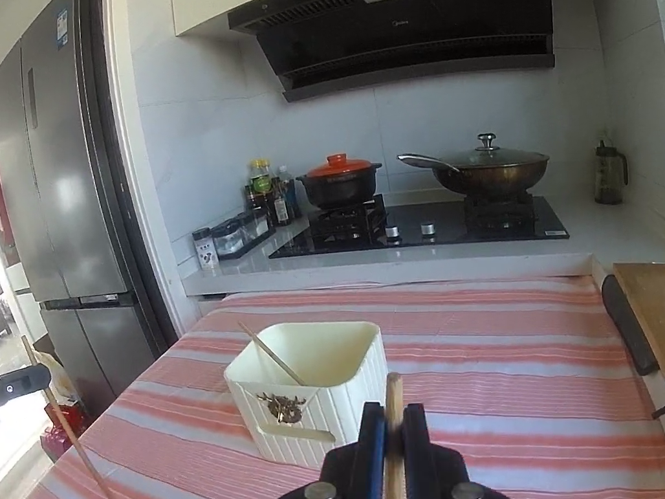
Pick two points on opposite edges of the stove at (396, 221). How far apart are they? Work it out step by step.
True size ≈ 69.1 cm
Edge pixels: (307, 227), (554, 211)
Size in the image = √((554 − 307)² + (227 − 211)²) = 248 px
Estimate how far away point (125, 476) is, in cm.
42.4
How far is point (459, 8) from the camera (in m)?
0.860
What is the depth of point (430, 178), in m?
1.296
